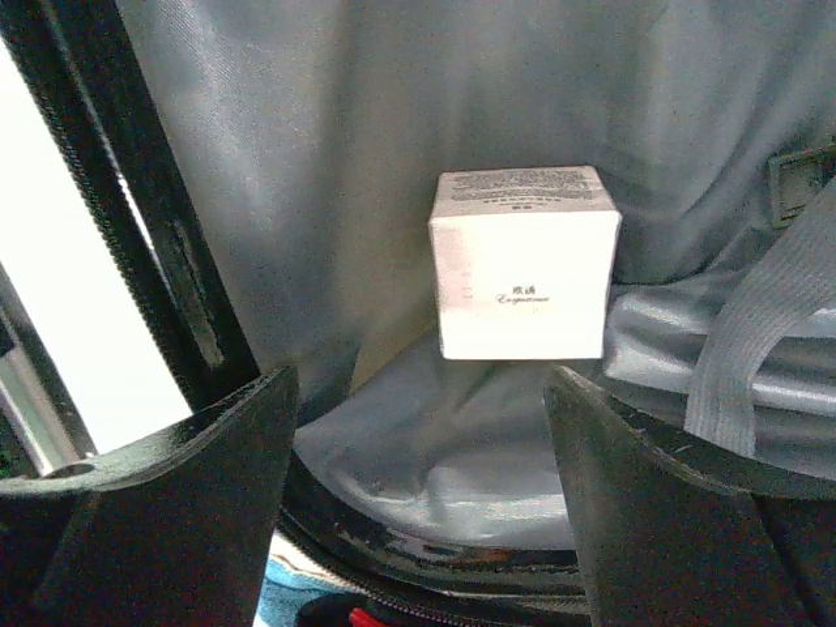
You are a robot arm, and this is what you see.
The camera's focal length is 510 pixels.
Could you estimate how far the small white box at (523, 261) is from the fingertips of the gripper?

1.8 inches

